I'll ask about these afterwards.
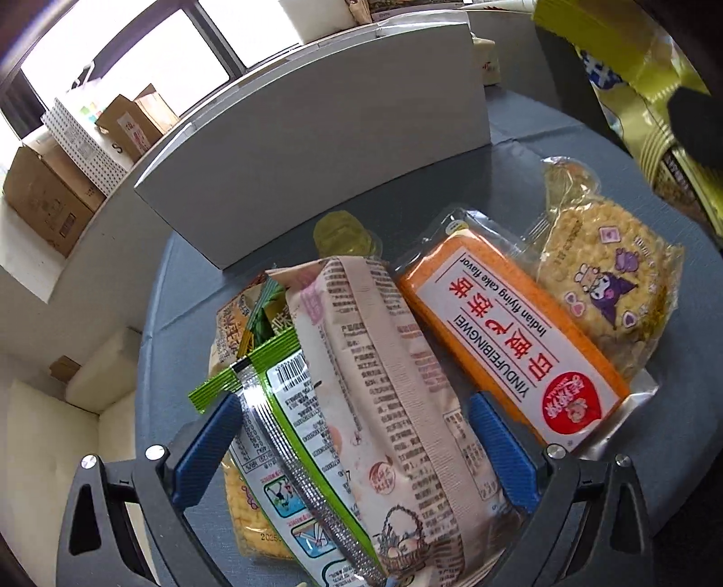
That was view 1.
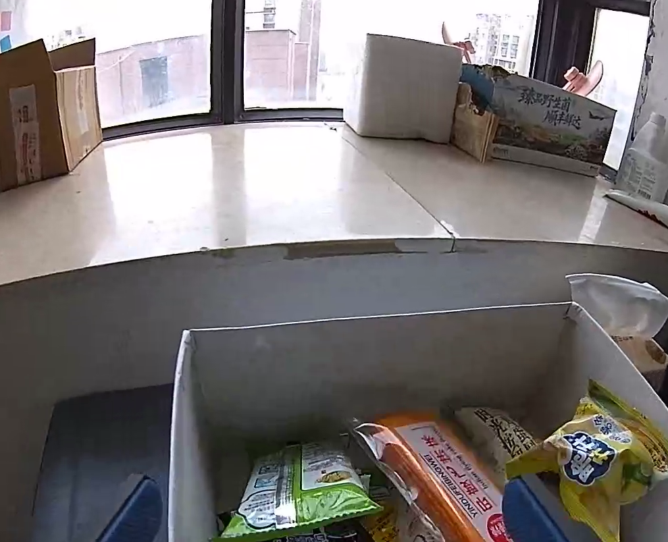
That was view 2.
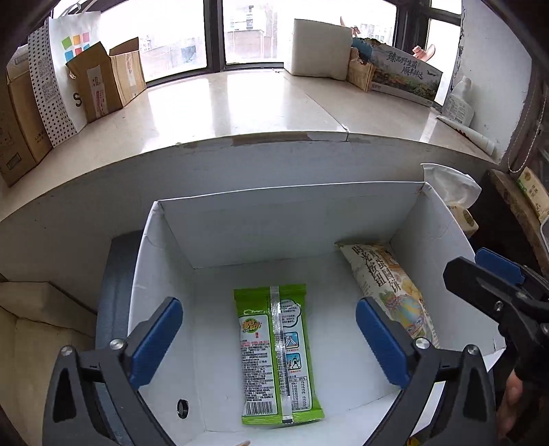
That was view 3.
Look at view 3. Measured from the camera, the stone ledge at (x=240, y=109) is 27 cm away.
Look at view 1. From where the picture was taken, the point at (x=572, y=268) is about 11 cm away.
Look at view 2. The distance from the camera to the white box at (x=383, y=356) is 27 cm.
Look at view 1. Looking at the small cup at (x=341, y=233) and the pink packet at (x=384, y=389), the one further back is the small cup.
